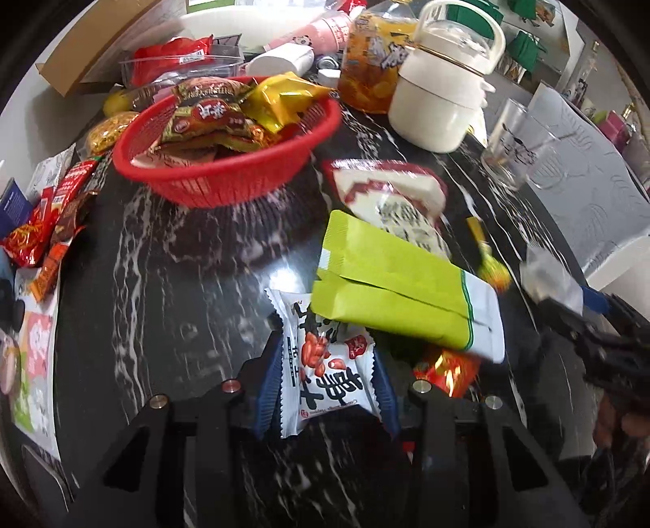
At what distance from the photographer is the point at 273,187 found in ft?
0.573

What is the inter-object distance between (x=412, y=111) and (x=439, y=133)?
39mm

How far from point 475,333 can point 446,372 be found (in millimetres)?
27

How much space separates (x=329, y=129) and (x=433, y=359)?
5.81 inches

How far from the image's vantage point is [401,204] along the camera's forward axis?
13.5cm

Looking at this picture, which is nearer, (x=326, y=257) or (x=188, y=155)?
(x=326, y=257)

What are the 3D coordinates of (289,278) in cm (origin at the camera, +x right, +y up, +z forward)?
(-2.0, -0.2, 15.1)

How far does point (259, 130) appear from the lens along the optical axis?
167 millimetres

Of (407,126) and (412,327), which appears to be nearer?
(412,327)

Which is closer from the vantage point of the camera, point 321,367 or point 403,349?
point 321,367

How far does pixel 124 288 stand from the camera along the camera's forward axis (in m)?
0.131

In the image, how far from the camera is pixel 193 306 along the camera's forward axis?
0.134 m

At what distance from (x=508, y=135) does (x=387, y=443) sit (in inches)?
13.04

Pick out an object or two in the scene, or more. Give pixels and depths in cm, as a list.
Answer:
- dark marbled desk [182,284]: 13.9 cm
- red basket [227,163]: 11.0 cm
- white peanut packet [326,362]: 10.7 cm
- green-and-white pouch [401,292]: 10.6 cm

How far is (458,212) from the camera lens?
20.7cm

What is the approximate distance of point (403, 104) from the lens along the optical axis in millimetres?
217

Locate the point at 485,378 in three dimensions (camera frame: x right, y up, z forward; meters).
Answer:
(0.110, -0.071, 0.133)

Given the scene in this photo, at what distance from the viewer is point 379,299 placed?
10.1cm
